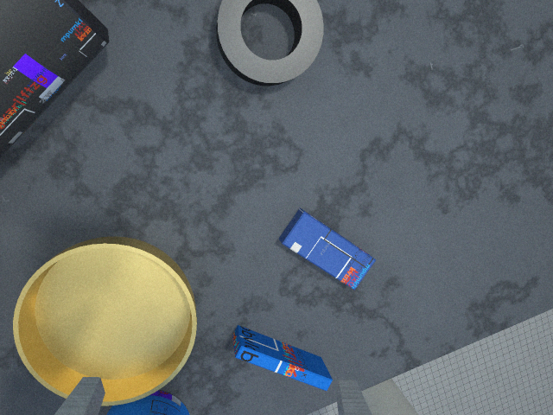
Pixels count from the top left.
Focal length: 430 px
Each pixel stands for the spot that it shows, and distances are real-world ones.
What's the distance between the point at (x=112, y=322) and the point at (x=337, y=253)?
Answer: 0.14 metres
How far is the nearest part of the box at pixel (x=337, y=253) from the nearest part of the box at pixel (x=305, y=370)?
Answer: 0.05 metres
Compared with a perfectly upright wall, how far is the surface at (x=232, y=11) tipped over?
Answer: 90 deg
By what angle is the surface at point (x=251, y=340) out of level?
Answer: 90 deg
